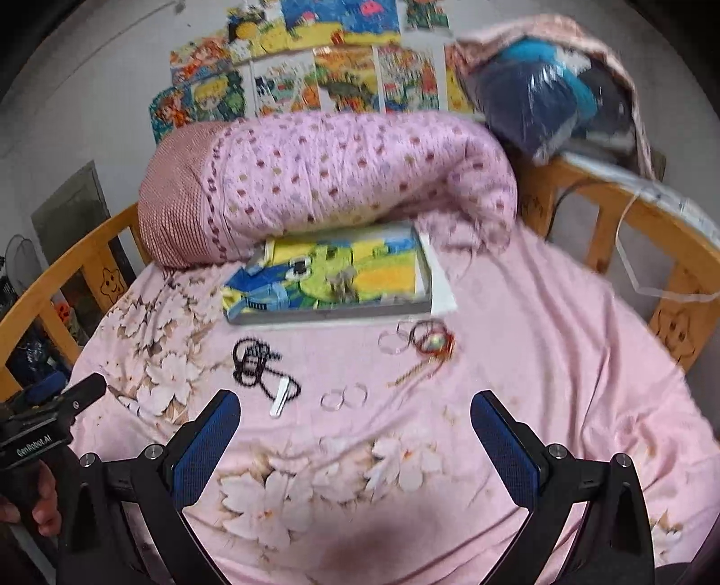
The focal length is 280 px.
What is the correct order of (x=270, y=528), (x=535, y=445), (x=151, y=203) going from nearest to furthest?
(x=535, y=445)
(x=270, y=528)
(x=151, y=203)

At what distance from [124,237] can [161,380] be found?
4.533 ft

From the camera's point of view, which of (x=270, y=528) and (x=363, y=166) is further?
(x=363, y=166)

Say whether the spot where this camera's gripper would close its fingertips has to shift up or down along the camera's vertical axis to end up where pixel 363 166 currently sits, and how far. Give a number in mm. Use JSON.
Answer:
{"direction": "up", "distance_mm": 312}

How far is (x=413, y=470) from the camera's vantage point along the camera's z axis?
0.767 ft

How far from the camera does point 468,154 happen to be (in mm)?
430

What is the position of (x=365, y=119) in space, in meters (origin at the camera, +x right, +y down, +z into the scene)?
(0.023, -0.462, 0.543)

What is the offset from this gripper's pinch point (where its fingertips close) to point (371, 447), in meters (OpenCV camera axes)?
(0.015, 0.102, 0.132)

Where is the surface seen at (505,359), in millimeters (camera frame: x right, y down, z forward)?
(188, 58, 310)

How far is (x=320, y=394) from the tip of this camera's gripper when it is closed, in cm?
20.8

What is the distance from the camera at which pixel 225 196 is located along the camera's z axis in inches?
20.08

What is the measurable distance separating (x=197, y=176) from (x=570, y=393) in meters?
0.791

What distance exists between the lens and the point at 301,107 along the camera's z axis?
3.037ft

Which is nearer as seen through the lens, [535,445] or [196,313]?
[535,445]

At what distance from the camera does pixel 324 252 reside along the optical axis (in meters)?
0.584

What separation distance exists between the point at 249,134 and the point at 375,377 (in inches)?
24.67

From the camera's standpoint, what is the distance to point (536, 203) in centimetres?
50.6

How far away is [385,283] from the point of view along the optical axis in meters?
0.476

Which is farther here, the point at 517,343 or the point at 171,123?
the point at 171,123

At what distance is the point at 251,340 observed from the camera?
0.411 m

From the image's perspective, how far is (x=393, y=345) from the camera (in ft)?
1.223

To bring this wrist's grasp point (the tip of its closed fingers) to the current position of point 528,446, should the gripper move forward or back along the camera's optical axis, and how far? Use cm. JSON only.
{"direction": "back", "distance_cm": 6.3}

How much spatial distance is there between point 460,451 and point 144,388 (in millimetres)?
449

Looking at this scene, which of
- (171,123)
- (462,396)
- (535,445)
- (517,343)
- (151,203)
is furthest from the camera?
(171,123)

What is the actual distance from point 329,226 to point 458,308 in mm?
309

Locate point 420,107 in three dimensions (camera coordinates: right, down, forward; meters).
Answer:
(0.294, -0.929, 0.968)

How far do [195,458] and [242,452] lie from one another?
0.765ft
